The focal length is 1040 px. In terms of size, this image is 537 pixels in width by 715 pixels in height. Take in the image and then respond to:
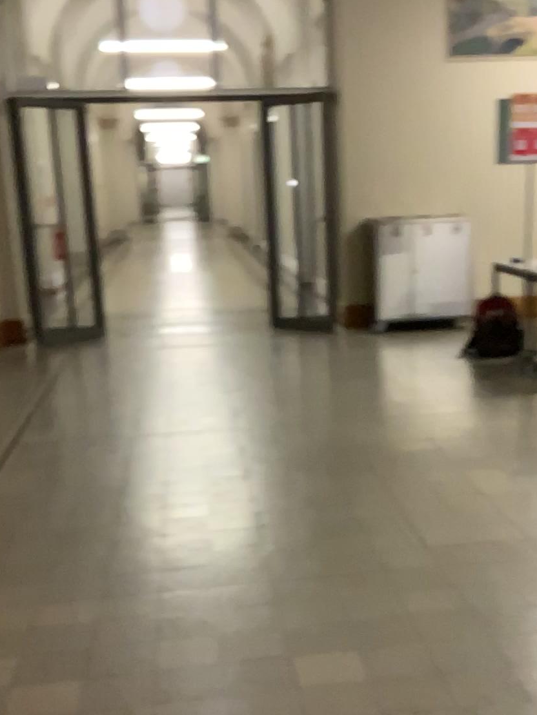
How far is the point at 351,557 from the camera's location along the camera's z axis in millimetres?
3744

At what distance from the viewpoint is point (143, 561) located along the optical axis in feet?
12.4

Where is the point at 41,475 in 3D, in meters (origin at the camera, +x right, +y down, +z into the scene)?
(-1.06, 0.56, 4.92)

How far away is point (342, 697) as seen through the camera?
2.71 meters

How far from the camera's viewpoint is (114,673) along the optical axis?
9.59 feet

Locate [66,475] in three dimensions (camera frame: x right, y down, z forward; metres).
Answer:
(-0.95, 0.55, 4.89)

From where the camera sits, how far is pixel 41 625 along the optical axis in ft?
10.8

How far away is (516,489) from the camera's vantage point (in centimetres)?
441

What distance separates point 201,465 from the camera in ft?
16.3

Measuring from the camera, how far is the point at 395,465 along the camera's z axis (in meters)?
4.85

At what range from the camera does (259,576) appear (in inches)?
141
